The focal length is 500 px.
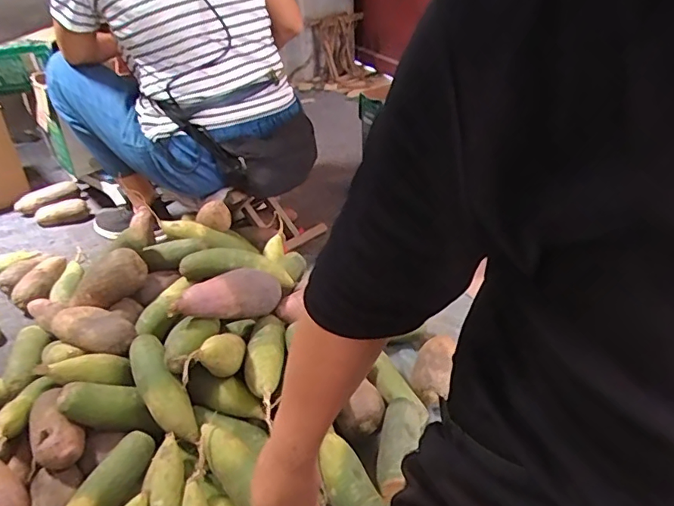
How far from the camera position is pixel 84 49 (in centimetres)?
111.6

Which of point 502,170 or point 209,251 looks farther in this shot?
point 209,251

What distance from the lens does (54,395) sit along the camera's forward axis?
0.728 meters

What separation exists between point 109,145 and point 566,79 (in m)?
1.215

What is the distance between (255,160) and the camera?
1027 mm

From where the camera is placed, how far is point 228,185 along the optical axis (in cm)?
109.7

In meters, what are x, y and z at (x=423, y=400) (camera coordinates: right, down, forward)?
(0.138, 0.235, 0.798)

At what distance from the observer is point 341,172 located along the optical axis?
1719mm

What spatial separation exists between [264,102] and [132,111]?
278 millimetres

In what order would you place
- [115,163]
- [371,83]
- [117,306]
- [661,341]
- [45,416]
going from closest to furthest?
[661,341], [45,416], [117,306], [115,163], [371,83]

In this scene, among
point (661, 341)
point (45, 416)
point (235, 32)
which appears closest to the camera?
point (661, 341)

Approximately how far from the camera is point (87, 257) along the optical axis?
125.2cm

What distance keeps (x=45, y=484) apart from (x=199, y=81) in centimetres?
73.0

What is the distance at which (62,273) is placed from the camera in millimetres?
1141

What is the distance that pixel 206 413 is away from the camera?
0.731 m

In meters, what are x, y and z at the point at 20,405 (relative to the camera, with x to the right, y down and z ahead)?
(-0.468, 0.225, 0.738)

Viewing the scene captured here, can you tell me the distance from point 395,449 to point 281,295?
32.0 centimetres

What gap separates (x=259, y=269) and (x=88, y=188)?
0.980m

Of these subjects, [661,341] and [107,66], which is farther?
[107,66]

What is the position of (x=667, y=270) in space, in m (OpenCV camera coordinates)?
(0.108, 0.006, 0.163)

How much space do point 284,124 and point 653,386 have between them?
3.338ft

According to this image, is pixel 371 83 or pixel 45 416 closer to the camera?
pixel 45 416

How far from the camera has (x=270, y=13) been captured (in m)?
1.109
